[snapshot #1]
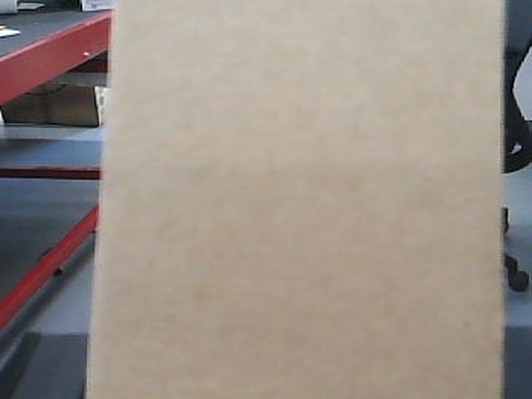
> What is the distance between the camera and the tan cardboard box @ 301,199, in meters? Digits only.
0.084
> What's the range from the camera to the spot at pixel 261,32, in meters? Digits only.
0.084
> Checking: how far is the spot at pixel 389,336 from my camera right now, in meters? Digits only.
0.083
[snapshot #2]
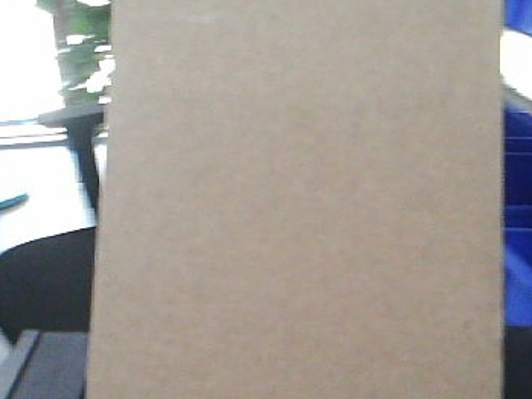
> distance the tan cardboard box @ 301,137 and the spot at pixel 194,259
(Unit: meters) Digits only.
0.019
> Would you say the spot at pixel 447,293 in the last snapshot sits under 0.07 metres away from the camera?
nope
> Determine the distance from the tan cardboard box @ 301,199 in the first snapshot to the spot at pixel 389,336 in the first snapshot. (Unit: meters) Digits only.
0.018
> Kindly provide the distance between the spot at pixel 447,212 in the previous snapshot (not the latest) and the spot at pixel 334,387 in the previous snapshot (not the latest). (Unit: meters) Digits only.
0.023
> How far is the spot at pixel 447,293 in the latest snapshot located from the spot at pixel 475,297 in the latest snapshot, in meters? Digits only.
0.003
